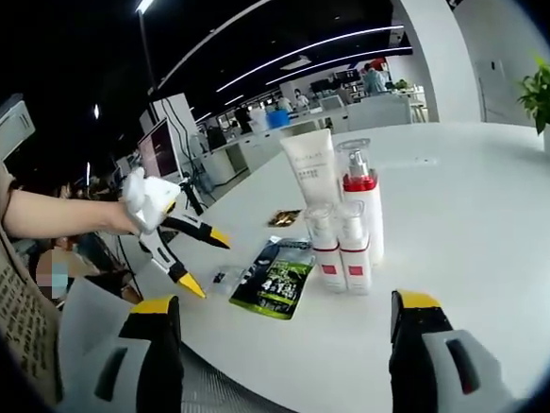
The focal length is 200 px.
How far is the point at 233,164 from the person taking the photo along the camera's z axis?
377.2cm

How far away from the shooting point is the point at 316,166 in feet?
0.71

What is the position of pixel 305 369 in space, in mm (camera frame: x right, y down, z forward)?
(29, 168, 151)

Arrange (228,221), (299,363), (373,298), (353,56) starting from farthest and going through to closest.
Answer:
(353,56) → (228,221) → (373,298) → (299,363)

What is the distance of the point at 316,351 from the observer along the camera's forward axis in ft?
0.55

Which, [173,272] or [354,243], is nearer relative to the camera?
[354,243]

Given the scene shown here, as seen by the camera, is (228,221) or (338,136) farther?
(338,136)

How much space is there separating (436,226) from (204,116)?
5765mm

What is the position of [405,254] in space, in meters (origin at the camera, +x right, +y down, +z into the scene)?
(0.181, 0.067, 0.228)

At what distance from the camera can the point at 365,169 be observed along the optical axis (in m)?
0.19

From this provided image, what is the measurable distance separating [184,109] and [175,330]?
4.62m

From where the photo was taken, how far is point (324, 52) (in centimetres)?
394.3

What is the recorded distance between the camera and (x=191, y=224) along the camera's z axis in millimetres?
311

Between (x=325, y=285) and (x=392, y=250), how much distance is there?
0.11 meters

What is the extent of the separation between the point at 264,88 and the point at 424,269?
5698mm

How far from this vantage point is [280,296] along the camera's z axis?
0.830 feet

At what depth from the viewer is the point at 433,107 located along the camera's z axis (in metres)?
1.67

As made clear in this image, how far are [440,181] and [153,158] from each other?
3.127ft

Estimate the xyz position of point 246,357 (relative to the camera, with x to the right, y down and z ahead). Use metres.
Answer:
(-0.036, 0.180, 0.185)

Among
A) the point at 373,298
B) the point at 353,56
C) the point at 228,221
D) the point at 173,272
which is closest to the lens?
the point at 373,298

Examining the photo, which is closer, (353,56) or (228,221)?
(228,221)

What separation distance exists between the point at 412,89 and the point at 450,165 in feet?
15.80

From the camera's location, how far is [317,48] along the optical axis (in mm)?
3759
